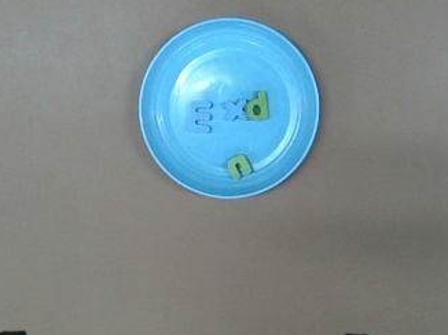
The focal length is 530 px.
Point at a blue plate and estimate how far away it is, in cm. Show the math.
Pixel: (228, 102)
Endpoints: (165, 171), (292, 45)
Apparent size = √((292 − 165)² + (171 − 45)²) = 179 px
Real size ≈ 19.8 cm
Distance from the camera = focal length × real size ÷ apparent size = 530 × 19.8 ÷ 179 = 58.6 cm
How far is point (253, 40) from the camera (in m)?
0.586
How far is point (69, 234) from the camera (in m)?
0.641
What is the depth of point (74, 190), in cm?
63.4
